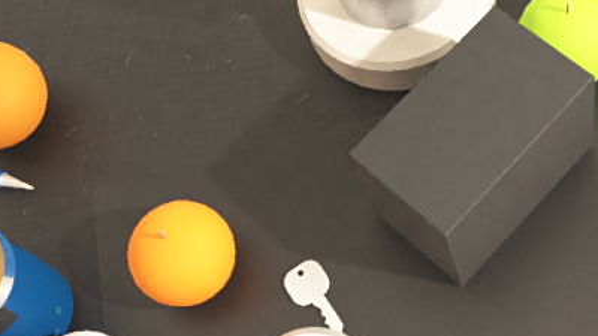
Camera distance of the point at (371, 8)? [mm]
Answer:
634 millimeters
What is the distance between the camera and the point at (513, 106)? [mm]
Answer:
552 millimeters
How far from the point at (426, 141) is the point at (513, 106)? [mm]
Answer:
50 millimeters
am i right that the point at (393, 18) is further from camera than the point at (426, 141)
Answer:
yep
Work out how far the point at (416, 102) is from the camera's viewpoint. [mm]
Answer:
567 millimeters
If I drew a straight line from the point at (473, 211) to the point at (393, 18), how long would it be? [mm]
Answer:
156 millimeters
